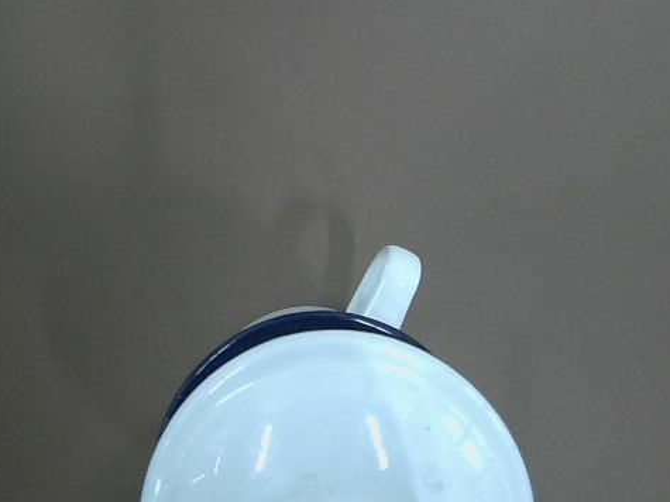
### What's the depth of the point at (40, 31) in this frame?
About 32.3 cm.

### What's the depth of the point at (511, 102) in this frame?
About 34.4 cm.

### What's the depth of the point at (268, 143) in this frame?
About 33.3 cm.

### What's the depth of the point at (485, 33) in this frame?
About 34.3 cm.

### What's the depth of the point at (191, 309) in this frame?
About 32.9 cm.

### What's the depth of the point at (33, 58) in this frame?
About 32.3 cm.

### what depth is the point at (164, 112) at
About 32.8 cm.

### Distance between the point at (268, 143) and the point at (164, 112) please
About 5.6 cm.

